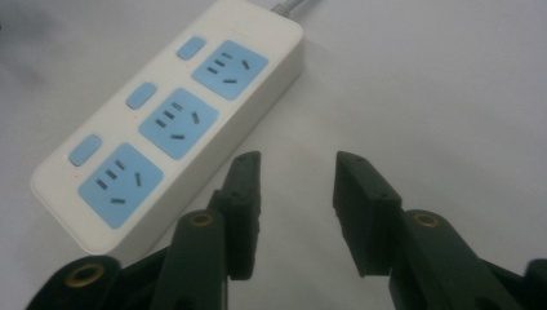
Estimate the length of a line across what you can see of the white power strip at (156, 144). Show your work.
Real span ≈ 16.4 cm
Edge pixels: (69, 231), (283, 18)
Span in the image = √((283 − 69)² + (231 − 18)²) = 302 px
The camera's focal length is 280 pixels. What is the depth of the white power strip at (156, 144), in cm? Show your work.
Depth = focal length × real span / span in the image = 280 × 16.4 / 302 = 15.2 cm
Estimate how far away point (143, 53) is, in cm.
21.6
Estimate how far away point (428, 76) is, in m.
0.178
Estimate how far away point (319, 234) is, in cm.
14.8
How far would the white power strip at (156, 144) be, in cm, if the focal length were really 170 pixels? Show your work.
Depth = focal length × real span / span in the image = 170 × 16.4 / 302 = 9.2 cm
